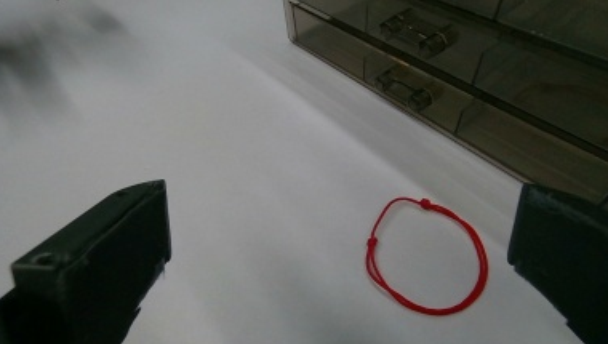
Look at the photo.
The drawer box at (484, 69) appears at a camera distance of 157 millimeters.
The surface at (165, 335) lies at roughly 150 millimeters from the camera.
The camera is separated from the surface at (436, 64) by 175 millimeters.
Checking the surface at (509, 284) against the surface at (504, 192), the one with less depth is the surface at (509, 284).
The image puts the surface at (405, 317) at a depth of 143 millimeters.
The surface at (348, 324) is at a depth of 144 millimeters.
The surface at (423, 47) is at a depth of 163 millimeters.
